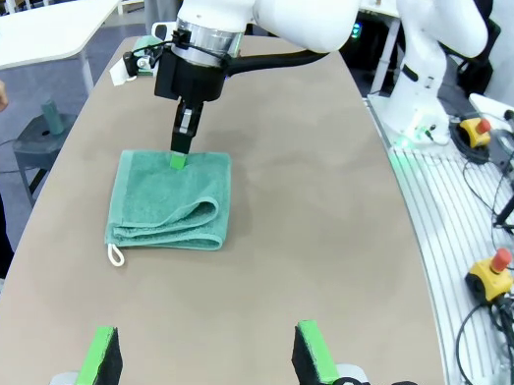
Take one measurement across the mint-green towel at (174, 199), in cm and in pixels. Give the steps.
Physical size ~ 17.7 cm
Opposite edges: (112, 196), (229, 202)
Size in pixels = sqrt((229 - 112)**2 + (202 - 196)**2) = 117 px
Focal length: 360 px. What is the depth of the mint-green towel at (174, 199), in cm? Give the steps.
Distance from the camera = focal length * physical size / size in pixels = 360 * 17.7 / 117 = 54.5 cm
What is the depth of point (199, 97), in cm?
43.9
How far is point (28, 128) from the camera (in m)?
1.397
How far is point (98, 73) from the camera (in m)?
2.446
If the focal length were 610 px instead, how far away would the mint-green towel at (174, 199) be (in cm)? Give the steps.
Distance from the camera = focal length * physical size / size in pixels = 610 * 17.7 / 117 = 92.3 cm
